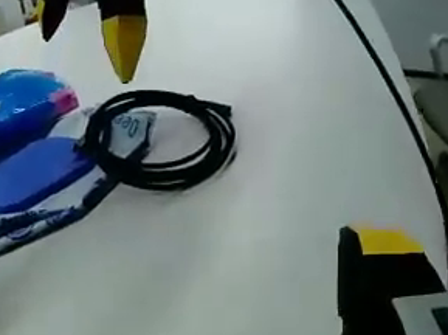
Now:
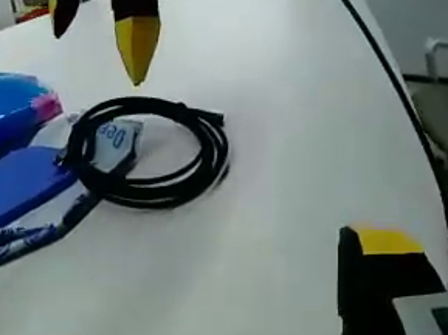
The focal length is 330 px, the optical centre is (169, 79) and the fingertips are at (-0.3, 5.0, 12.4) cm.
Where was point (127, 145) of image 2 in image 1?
[140, 134]
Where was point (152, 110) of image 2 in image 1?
[164, 102]
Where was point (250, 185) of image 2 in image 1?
[256, 170]
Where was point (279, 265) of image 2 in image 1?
[282, 259]
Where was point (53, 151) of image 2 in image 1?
[71, 141]
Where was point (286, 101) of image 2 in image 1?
[293, 99]
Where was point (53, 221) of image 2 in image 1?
[73, 203]
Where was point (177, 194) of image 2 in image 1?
[187, 177]
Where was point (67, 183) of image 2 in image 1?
[85, 170]
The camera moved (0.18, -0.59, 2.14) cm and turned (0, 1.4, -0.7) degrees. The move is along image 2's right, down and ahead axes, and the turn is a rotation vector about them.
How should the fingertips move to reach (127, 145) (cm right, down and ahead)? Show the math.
In image 1: (140, 134)
Lens distortion: too large to triangulate
Depth by eye ≈ 26.2 cm
Right of the camera ≈ -3.5 cm
Down from the camera ≈ 5.4 cm
From the fingertips = (right, down, depth) − fingertips = (-3.5, 5.4, 26.2) − (-0.3, 5.0, 12.4) = (-3.2, 0.4, 13.8) cm
If I closed now, would that point be between the fingertips? no
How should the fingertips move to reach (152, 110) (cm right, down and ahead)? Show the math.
In image 1: (164, 102)
Lens distortion: small
Corrected for the turn = (164, 102) rotated by (0, -1.4, 0.7) degrees = (156, 102)
Shift in y = 102 − 110 = -8 px, too small to triangulate
Depth by eye ≈ 31.5 cm
Right of the camera = (x − centre x) × depth ÷ focal length = (152 − 169) × 31.5 ÷ 330 = -1.6 cm
Down from the camera = (y − centre y) × depth ÷ focal length = (110 − 79) × 31.5 ÷ 330 = 3.0 cm
From the fingertips = (right, down, depth) − fingertips = (-1.6, 3.0, 31.5) − (-0.3, 5.0, 12.4) = (-1.3, -2.0, 19.1) cm
If I closed now, would that point be between the fingertips? no
